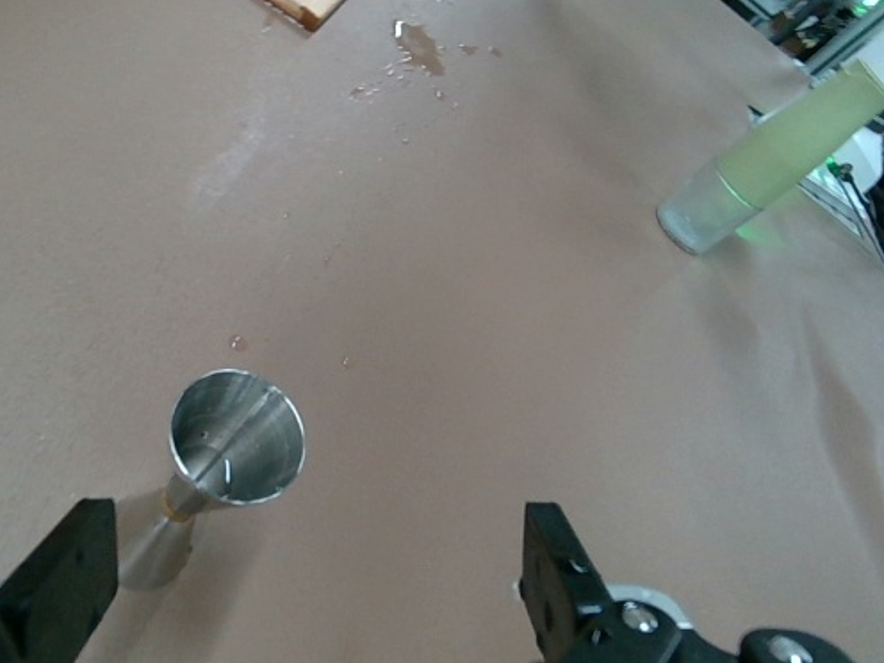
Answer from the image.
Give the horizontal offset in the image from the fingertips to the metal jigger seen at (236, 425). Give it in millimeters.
37 millimeters to the left
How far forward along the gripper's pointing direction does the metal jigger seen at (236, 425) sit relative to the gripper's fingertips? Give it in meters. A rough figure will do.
0.08 meters
